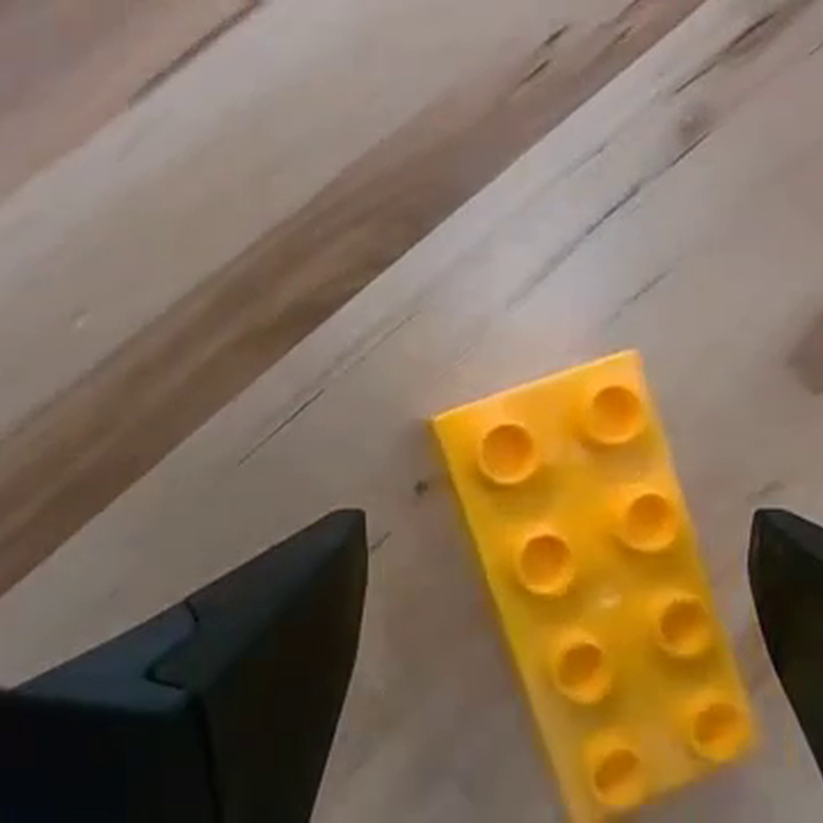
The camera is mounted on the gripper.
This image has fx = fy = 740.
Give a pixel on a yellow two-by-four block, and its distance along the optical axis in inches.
(597, 581), 4.2 inches
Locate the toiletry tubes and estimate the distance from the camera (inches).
I don't see the toiletry tubes anywhere in the frame.
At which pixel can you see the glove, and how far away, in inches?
I'd need a view that shows the glove, and this one doesn't.
